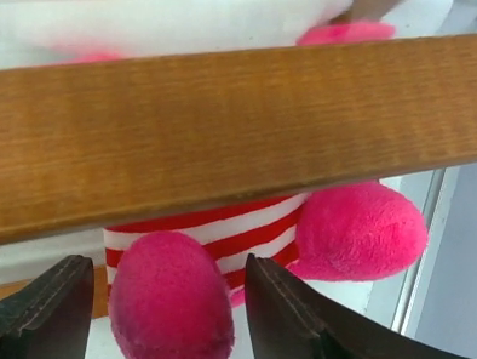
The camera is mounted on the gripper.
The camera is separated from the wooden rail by 5.9 cm.
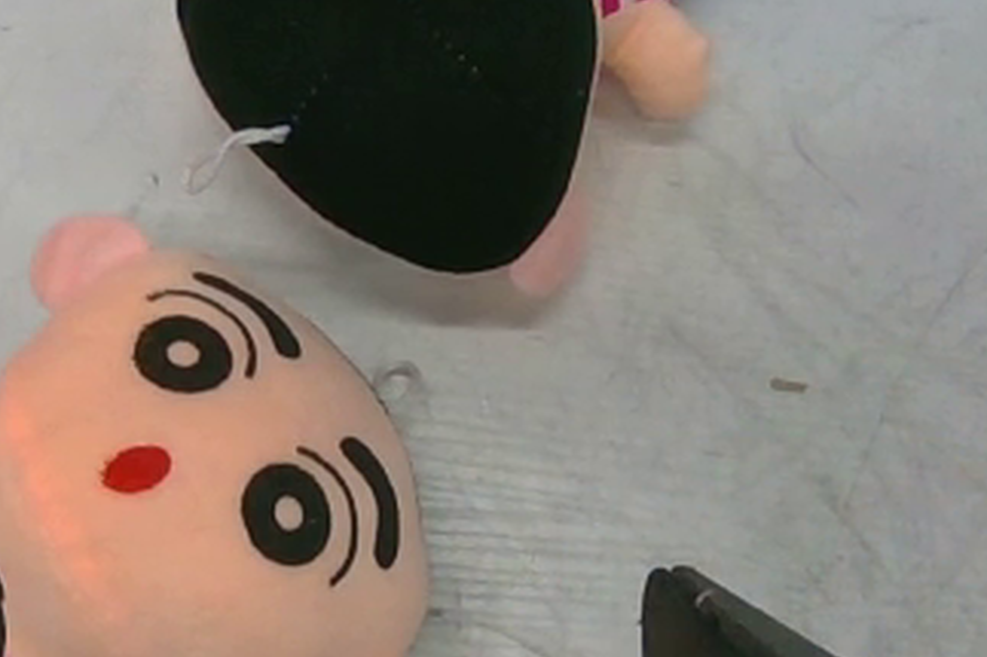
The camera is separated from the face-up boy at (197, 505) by 25.3 cm.
